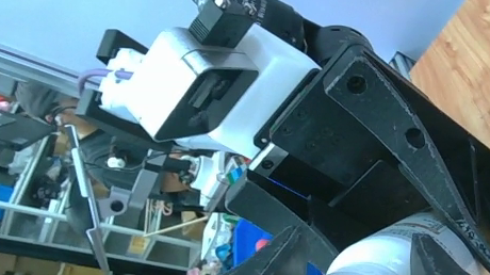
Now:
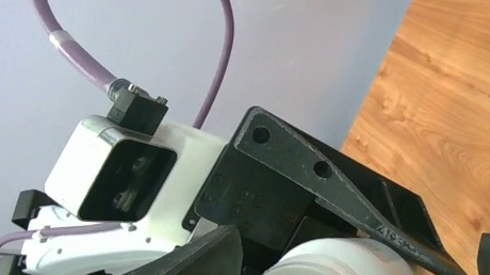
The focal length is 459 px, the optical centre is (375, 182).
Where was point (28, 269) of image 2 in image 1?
[104, 105]
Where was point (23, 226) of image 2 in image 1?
[104, 63]
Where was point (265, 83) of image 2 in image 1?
out of view
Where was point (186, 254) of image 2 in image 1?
on the gripper
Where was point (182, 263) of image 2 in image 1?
on the gripper
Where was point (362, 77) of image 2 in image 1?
out of view
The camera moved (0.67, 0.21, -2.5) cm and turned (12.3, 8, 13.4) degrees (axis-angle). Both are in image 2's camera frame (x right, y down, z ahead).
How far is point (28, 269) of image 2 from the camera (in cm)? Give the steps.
In image 1: (104, 105)
Lens distortion: too large to triangulate
Depth by eye ~ 40.9 cm
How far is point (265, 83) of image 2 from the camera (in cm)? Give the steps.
In image 1: out of view, so can't triangulate
Depth by eye ~ 75.9 cm
